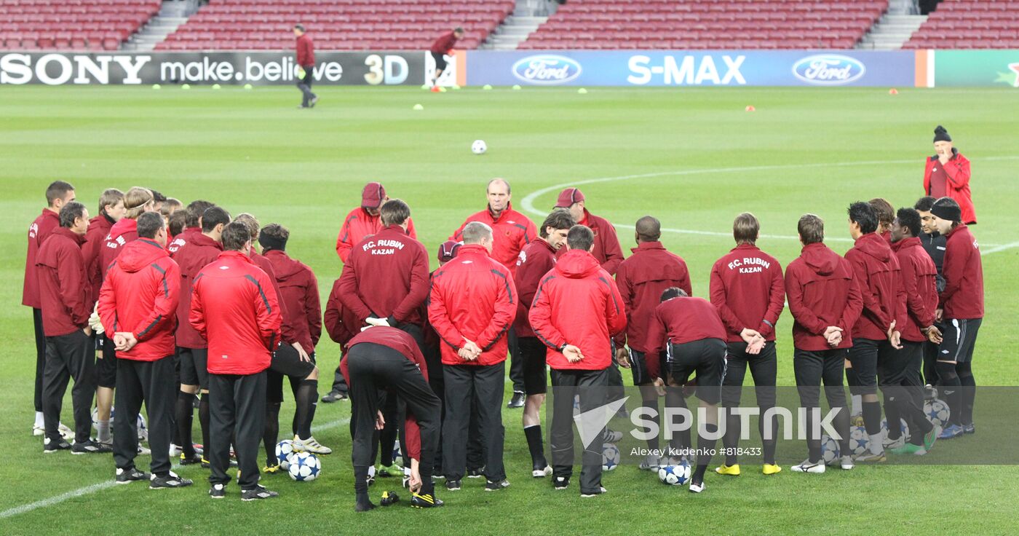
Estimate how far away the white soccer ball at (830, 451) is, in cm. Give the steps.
Endpoints: (827, 435), (829, 464)
Actual size ≈ 21.0 cm
Apparent size = √((829 − 827)² + (464 − 435)²) = 29 px
Focal length ≈ 2720 px
Distance = focal length × actual size / apparent size = 2720 × 21.0 / 29 = 1969.7 cm
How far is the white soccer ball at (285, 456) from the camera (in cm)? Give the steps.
Endpoints: (281, 440), (286, 469)
Actual size ≈ 20.4 cm
Apparent size = √((286 − 281)² + (469 − 440)²) = 29 px
Distance = focal length × actual size / apparent size = 2720 × 20.4 / 29 = 1913.4 cm
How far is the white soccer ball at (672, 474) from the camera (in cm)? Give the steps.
Endpoints: (657, 473), (690, 473)
Actual size ≈ 22.0 cm
Apparent size = 690 − 657 = 33 px
Distance = focal length × actual size / apparent size = 2720 × 22.0 / 33 = 1813.3 cm
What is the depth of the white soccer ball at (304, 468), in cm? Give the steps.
Endpoints: (287, 466), (321, 466)
Actual size ≈ 23.2 cm
Apparent size = 321 − 287 = 34 px
Distance = focal length × actual size / apparent size = 2720 × 23.2 / 34 = 1856.0 cm
